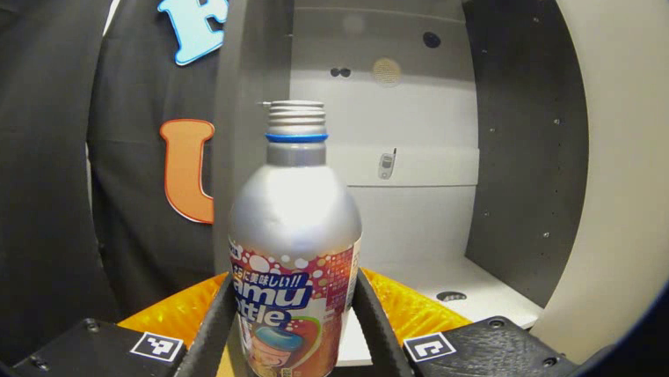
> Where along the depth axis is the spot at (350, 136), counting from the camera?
Roughly 45 centimetres
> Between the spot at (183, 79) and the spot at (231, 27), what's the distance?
Roughly 58 centimetres
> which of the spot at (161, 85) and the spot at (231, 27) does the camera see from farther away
The spot at (161, 85)
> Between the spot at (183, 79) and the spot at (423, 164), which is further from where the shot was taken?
The spot at (183, 79)
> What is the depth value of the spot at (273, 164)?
Roughly 11 centimetres
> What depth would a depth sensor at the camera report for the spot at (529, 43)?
Roughly 27 centimetres
